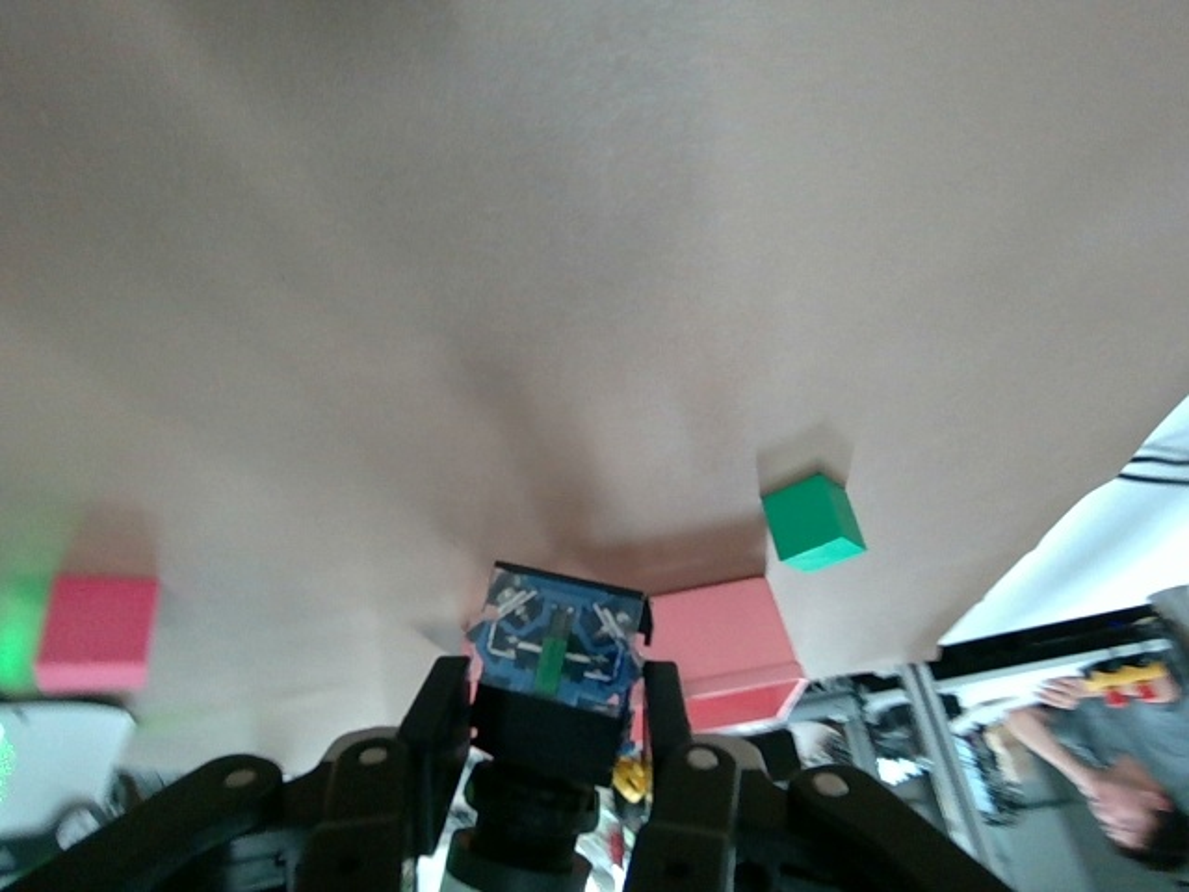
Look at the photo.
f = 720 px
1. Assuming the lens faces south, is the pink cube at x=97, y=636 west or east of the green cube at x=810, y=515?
East.
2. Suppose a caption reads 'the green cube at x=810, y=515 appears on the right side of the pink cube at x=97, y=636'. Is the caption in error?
No.
